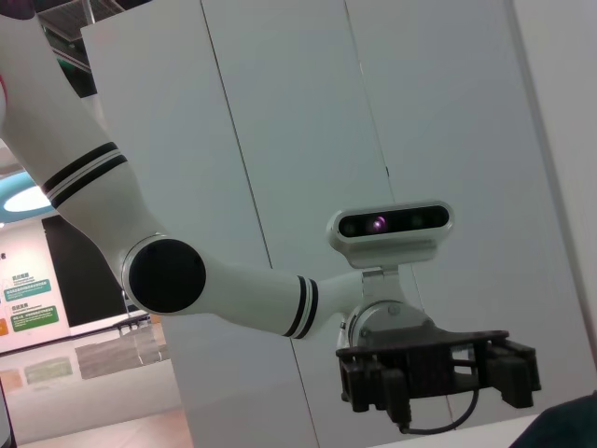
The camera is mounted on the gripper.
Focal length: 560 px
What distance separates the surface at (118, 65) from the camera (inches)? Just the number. 69.5
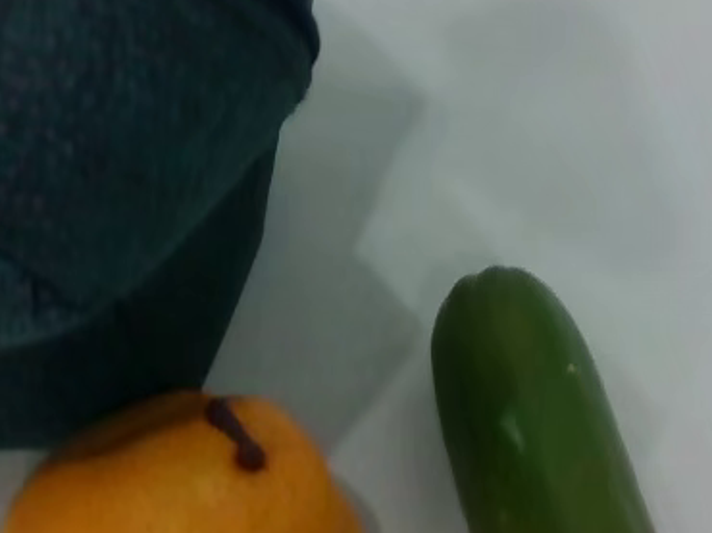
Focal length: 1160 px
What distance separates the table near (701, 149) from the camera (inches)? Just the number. 14.6
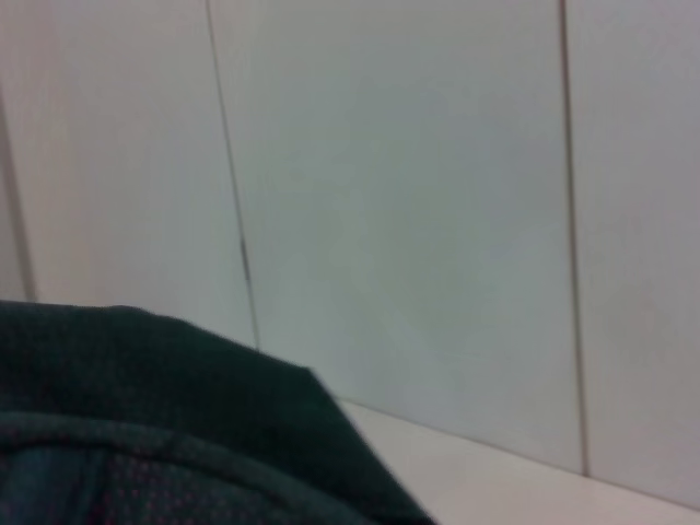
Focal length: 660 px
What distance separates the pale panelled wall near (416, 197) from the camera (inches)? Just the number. 18.6
